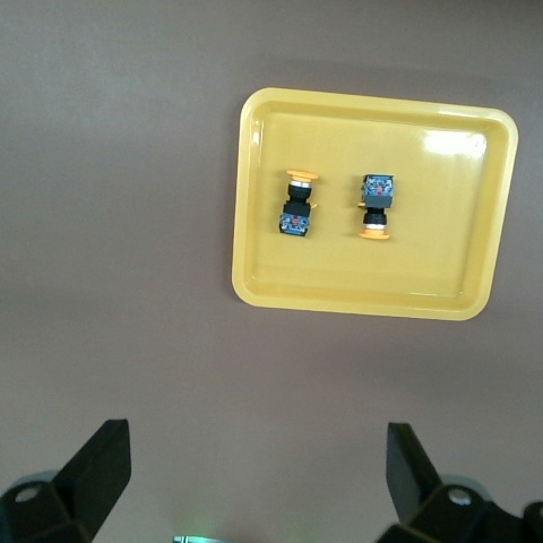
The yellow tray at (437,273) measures 33.4 cm across.
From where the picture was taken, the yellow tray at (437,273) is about 58.6 cm away.
